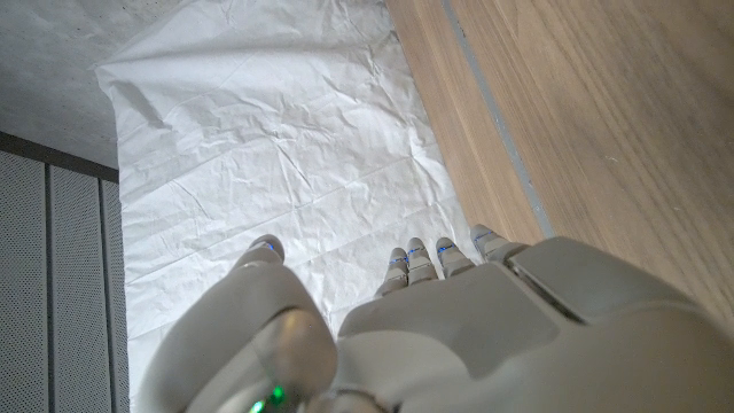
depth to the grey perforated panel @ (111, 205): 1373 millimetres
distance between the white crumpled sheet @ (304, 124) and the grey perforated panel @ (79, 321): 1340 millimetres
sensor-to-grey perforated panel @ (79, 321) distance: 1101 millimetres
